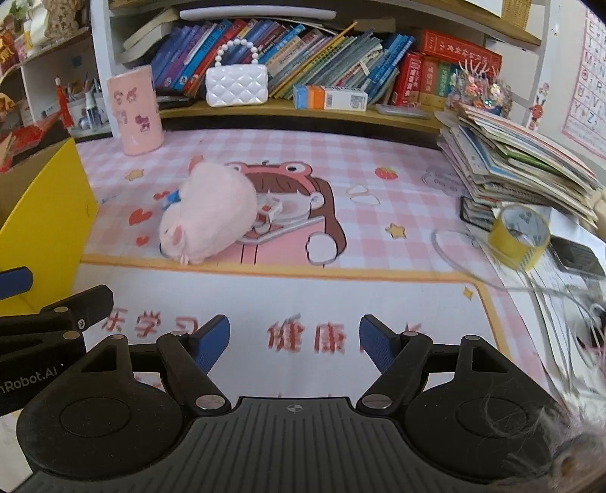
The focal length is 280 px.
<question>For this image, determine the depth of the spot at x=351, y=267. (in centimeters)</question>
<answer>27.7</answer>
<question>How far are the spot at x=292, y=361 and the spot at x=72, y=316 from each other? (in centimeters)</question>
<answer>16.1</answer>
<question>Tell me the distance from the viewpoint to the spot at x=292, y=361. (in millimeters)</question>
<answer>208</answer>
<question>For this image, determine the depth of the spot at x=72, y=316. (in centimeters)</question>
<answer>8.8</answer>
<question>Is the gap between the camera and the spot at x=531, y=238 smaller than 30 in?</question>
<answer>Yes.</answer>
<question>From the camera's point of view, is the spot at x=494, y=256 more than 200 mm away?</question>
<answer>Yes.</answer>
